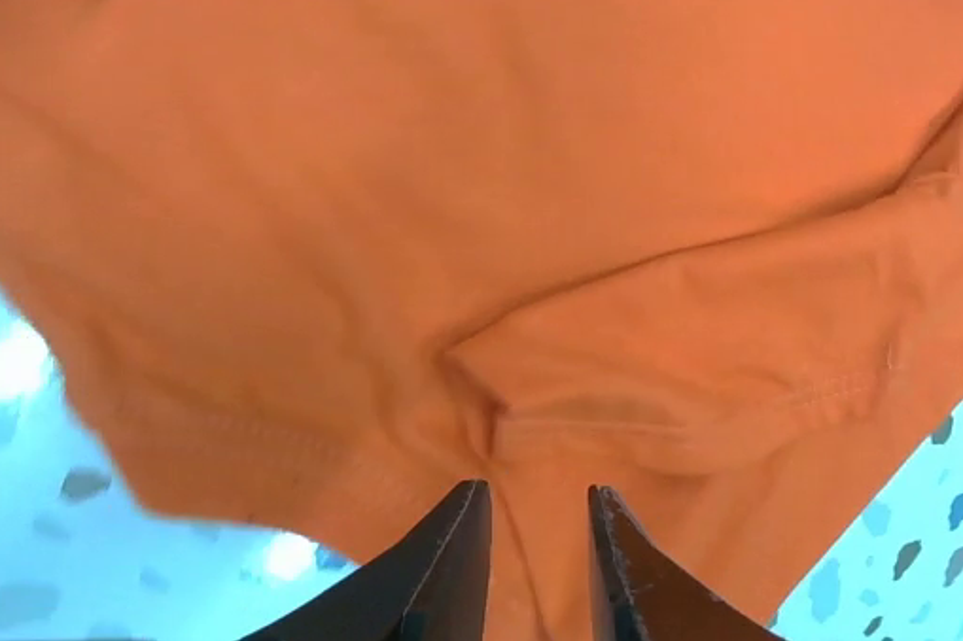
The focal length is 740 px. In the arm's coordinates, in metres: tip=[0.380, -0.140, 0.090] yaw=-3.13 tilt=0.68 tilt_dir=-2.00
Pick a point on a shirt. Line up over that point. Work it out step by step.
Shirt: pixel (530, 199)
Going straight down, the gripper lands at: (460, 400)
Offset right in the picture ≈ 0.022 m
Offset up in the picture ≈ 0.058 m
Picture right, in the arm's axes = (cos(yaw), sin(yaw)) = (cos(-3.13), sin(-3.13)) = (-1.000, -0.012)
Picture up, in the arm's axes = (-sin(yaw), cos(yaw)) = (0.012, -1.000)
Move = offset right × picture right + offset up × picture up = 0.022 × (-1.000, -0.012) + 0.058 × (0.012, -1.000) = (-0.021, -0.058) m
Target = tip + move = (0.380, -0.140) + (-0.021, -0.058) = (0.359, -0.198) m
Length of the move = √((-0.021)² + (-0.058)²) = 0.062 m
Lined up to begin with (within 0.02 m)? 0.062 ≥ 0.02, so no
